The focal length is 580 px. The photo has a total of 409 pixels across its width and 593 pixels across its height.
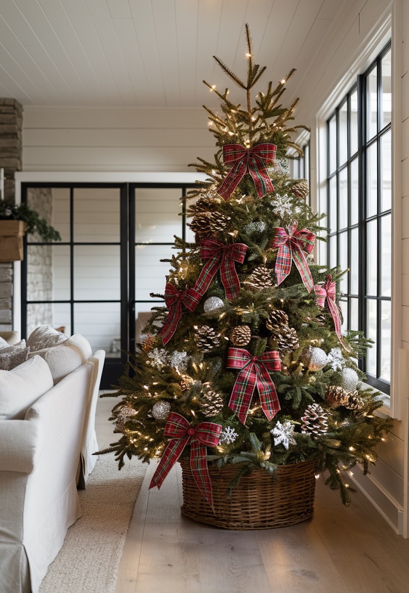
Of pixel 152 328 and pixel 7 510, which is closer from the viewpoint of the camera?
pixel 7 510

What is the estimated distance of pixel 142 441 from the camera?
104 inches

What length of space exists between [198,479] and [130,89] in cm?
430

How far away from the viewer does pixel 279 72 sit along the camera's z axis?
16.8ft

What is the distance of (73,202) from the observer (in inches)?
250

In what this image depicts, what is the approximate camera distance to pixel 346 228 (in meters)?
4.03

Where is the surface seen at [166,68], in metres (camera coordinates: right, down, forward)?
(-0.33, -2.00, 5.07)

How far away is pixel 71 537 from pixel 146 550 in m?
0.35

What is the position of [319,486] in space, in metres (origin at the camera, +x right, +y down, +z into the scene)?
(0.66, 1.09, 3.30)

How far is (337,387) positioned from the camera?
105 inches

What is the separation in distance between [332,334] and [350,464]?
0.66 metres

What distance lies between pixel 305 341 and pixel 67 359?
118 centimetres

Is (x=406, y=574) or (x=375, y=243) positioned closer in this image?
(x=406, y=574)

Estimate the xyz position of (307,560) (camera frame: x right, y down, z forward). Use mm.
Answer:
(416, 1069, 2332)

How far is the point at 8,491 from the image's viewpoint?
1993 mm

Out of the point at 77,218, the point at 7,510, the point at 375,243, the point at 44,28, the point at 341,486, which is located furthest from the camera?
the point at 77,218

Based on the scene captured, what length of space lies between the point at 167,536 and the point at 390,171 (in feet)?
7.15

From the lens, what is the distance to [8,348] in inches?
132

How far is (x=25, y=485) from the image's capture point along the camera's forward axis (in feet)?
6.57

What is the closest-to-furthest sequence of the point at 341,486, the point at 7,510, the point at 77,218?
the point at 7,510, the point at 341,486, the point at 77,218

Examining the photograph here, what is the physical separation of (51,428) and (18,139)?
475cm

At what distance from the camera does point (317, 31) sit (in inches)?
165

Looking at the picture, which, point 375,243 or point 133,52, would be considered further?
point 133,52
